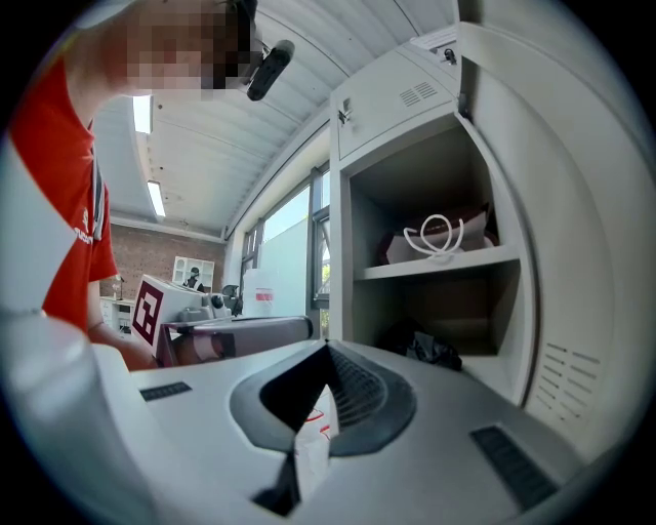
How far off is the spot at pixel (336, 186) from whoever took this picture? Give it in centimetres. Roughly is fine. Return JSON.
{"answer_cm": 29}

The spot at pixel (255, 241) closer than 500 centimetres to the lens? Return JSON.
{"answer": true}

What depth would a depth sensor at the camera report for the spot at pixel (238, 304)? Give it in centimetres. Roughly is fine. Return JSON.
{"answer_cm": 219}

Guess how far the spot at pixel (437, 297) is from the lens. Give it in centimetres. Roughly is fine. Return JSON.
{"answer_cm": 47}

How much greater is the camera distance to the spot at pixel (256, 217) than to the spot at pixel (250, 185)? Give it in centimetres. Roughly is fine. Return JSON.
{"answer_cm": 52}

